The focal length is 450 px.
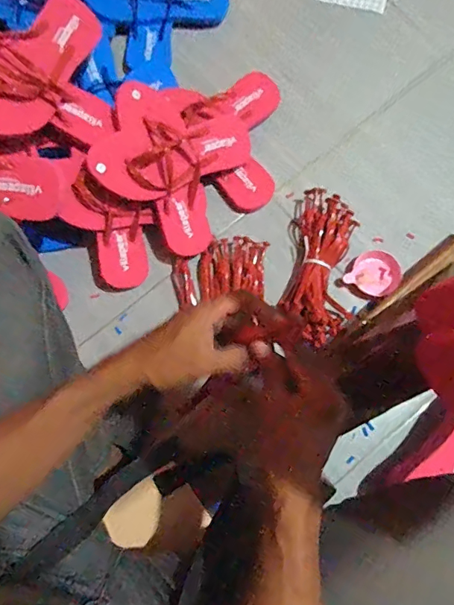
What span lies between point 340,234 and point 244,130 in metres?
0.225

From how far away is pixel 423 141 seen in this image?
0.757m

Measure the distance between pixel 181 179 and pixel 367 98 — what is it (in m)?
0.369

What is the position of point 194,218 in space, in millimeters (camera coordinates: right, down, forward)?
(-49, -126, 679)

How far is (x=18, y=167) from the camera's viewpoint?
596mm

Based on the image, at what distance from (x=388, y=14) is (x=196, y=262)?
55.7 cm

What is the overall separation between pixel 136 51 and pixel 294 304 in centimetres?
49.7

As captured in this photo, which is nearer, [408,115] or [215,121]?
[215,121]

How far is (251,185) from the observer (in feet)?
2.340

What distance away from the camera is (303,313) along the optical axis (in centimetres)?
64.6

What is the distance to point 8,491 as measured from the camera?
0.356 metres

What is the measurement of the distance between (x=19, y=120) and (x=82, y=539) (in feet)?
1.626

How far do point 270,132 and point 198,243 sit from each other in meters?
0.236

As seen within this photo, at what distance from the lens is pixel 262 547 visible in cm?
32.0

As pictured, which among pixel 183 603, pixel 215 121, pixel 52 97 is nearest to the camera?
pixel 183 603

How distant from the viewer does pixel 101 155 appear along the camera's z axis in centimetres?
60.7

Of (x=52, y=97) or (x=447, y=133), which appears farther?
(x=447, y=133)

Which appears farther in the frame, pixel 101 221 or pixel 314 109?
pixel 314 109

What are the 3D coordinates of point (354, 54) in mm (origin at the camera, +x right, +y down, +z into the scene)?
(219, -426, 800)

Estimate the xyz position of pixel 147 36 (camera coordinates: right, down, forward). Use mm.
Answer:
(-132, -439, 759)

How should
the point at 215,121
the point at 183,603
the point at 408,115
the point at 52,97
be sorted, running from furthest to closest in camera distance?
the point at 408,115 → the point at 215,121 → the point at 52,97 → the point at 183,603

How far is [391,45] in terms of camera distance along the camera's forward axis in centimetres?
79.5

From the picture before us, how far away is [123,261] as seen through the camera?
2.211 feet
